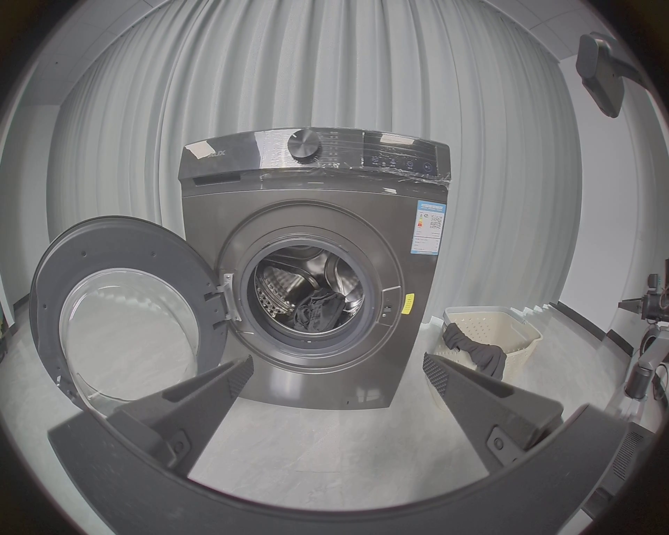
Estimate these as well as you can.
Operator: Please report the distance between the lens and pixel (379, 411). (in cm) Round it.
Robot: 56 cm
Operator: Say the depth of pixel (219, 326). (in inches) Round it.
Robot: 15 in
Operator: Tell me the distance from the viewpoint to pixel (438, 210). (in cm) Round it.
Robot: 34 cm
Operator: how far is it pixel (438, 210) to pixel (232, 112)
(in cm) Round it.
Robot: 106 cm
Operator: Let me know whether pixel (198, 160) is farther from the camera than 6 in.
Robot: yes
